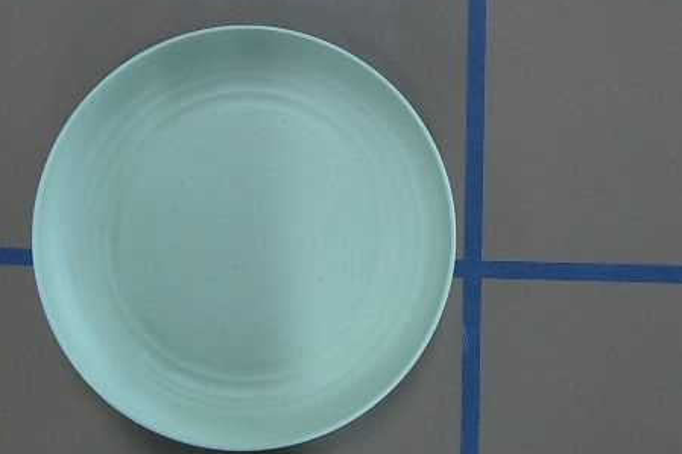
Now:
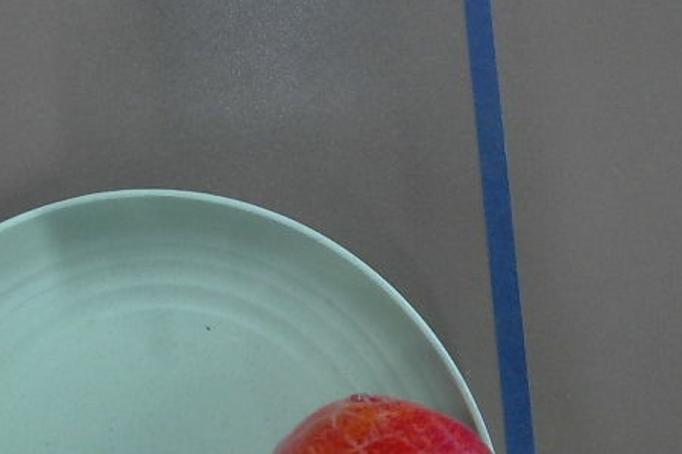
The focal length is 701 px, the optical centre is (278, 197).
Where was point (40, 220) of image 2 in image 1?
[189, 42]
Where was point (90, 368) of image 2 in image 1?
[212, 136]
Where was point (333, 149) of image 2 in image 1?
[373, 16]
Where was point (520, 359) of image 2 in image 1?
[479, 156]
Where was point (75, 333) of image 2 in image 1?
[205, 114]
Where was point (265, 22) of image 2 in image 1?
out of view
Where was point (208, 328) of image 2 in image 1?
[285, 119]
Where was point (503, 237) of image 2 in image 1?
[477, 80]
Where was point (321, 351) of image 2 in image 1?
[353, 138]
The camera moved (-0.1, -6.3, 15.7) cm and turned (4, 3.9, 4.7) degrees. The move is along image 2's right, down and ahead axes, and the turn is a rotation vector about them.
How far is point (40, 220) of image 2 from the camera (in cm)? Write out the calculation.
Same point in image 1: (189, 42)
Lens distortion: small
Corrected for the turn = (189, 42) rotated by (-4, -3.9, -4.7) degrees = (131, 101)
Parallax in y = 101 - 220 = -119 px
Pixels from centre = 101 - 197 = -96 px
Depth = (focal length * move down - pixels from centre * move ahead) / parallax = (701 * (-6.3) - (-96) * 15.7) / (-119) = (-4416.3 - (-1507.2)) / (-119) = -2909.1 / (-119) = 24.4 cm
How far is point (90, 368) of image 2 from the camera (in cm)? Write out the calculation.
Same point in image 1: (212, 136)
Lens distortion: small
Corrected for the turn = (212, 136) rotated by (-4, -3.9, -4.7) degrees = (161, 192)
Parallax in y = 192 - 368 = -176 px
Pixels from centre = 192 - 197 = -5 px
Depth = (focal length * move down - pixels from centre * move ahead) / parallax = (701 * (-6.3) - (-5) * 15.7) / (-176) = (-4416.3 - (-78.5)) / (-176) = -4337.8 / (-176) = 24.6 cm
